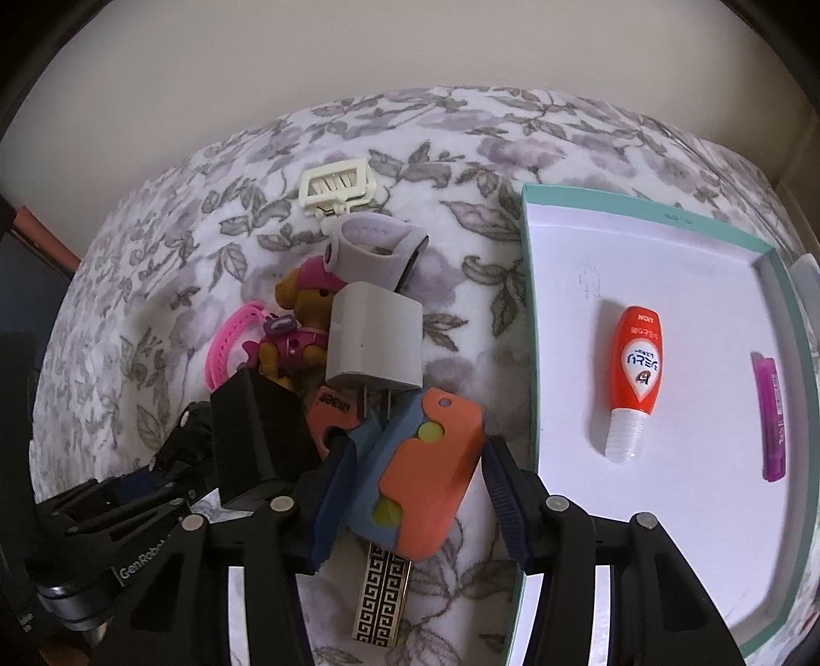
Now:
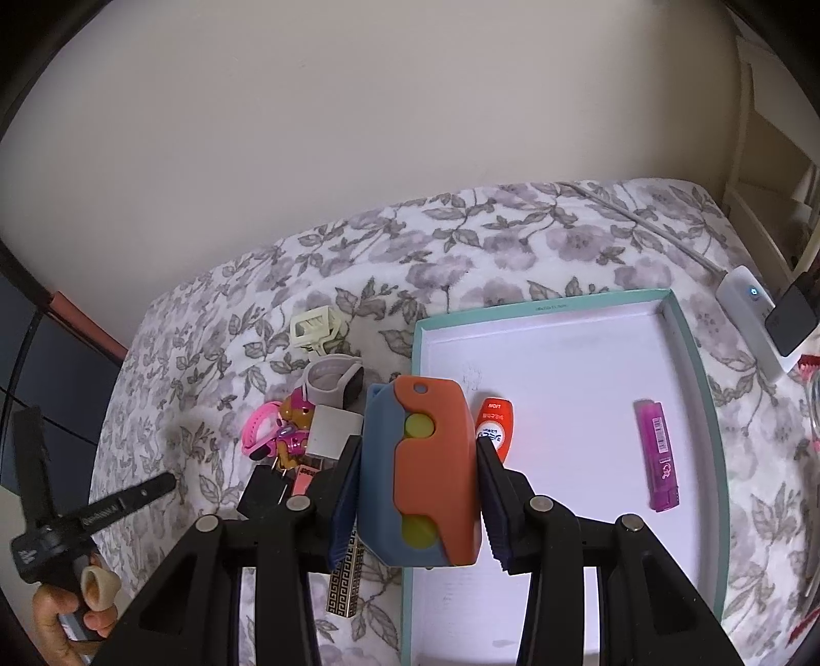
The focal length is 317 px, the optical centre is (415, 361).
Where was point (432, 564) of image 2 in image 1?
moved
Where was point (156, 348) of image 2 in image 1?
[111, 247]
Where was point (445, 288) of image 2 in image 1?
[532, 170]
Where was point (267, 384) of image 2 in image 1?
[249, 268]
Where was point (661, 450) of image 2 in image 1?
[779, 411]
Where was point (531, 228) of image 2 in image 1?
[623, 141]
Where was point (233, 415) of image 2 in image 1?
[192, 314]
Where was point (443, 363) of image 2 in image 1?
[549, 253]
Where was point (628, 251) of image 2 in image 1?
[720, 198]
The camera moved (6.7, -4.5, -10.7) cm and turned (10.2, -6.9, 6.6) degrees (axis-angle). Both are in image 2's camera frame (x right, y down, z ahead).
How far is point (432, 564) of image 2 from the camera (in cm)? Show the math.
Match in image 1: it moved, so can't triangulate
Estimated depth ≈ 8.4 cm
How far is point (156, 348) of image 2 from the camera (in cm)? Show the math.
Match in image 1: (111, 247)
Lens distortion: too large to triangulate
Estimated depth ≈ 51.9 cm
